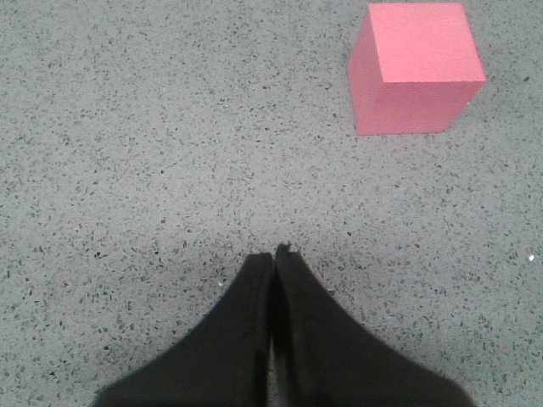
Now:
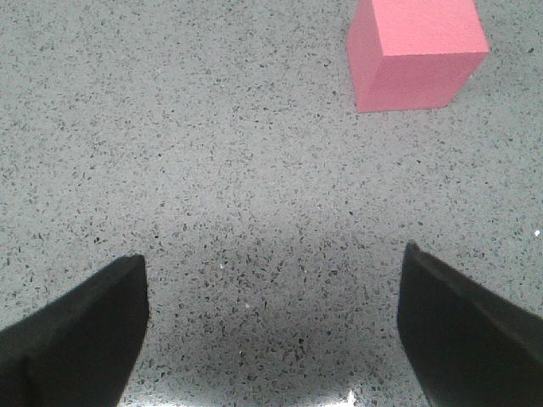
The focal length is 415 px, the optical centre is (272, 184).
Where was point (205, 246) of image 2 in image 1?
[205, 263]
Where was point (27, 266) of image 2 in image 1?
[27, 279]
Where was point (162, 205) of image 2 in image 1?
[163, 221]
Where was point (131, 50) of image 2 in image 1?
[138, 69]
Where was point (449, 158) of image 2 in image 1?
[446, 181]
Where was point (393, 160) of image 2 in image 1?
[391, 182]
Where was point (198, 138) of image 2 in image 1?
[200, 156]
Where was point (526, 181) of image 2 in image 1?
[521, 207]
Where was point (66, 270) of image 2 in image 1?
[66, 284]
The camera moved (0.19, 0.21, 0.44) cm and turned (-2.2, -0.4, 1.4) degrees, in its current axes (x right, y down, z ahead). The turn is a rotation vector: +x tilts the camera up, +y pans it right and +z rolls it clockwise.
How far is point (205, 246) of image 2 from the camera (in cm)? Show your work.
In image 1: (205, 263)
Lens distortion: small
Corrected for the turn = (205, 263) rotated by (2.2, 0.4, -1.4) degrees = (210, 248)
Parallax in x = 210 - 205 = 5 px, too small to triangulate
Depth by eye ≈ 23.9 cm
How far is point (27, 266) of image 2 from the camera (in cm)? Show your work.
In image 1: (27, 279)
Lens distortion: small
Corrected for the turn = (27, 279) rotated by (2.2, 0.4, -1.4) degrees = (35, 268)
Parallax in x = 35 - 27 = 8 px, too small to triangulate
Depth by eye ≈ 23.2 cm
